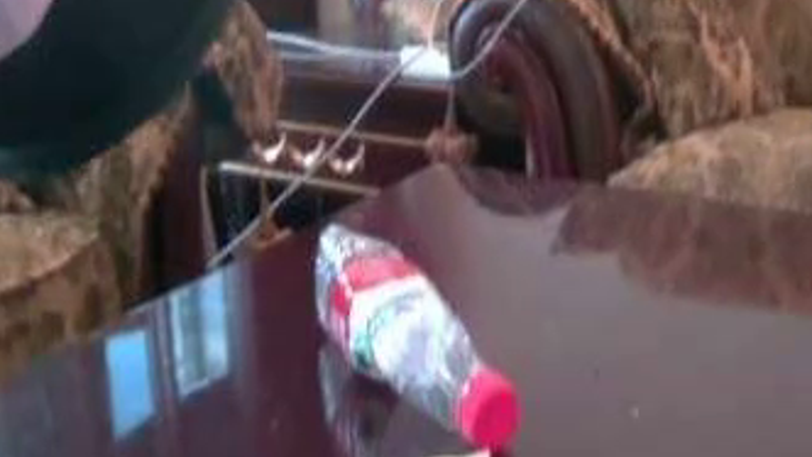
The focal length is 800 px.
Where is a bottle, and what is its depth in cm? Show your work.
Position in the image: (382, 311)
Edge pixels: (366, 375), (449, 309)
Apparent span = √((449 − 366)² + (375 − 309)²) = 106 px
Physical span ≈ 6.6 cm
Distance = focal length × physical span ÷ apparent span = 800 × 6.6 ÷ 106 = 49.8 cm
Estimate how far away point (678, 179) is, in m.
1.262
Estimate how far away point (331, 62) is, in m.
1.769
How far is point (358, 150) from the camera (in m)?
1.711
